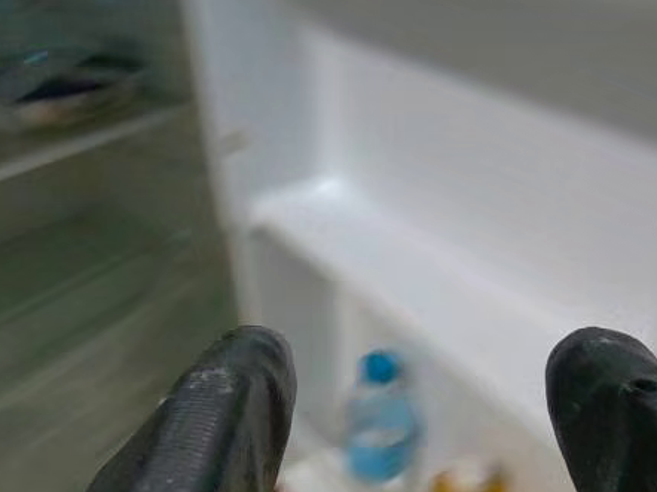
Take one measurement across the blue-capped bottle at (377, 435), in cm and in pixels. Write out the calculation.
True span ≈ 6.1 cm
Edge pixels: (348, 434), (418, 437)
Span in the image = √((418 − 348)² + (437 − 434)²) = 70 px
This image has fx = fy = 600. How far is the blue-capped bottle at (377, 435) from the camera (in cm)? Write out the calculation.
Distance = focal length × true span / span in the image = 600 × 6.1 / 70 = 52.3 cm
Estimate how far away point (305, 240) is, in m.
0.427
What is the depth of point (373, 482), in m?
0.556
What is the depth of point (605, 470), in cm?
8.3
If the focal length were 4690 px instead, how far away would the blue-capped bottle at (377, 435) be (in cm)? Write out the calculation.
Distance = focal length × true span / span in the image = 4690 × 6.1 / 70 = 408.7 cm
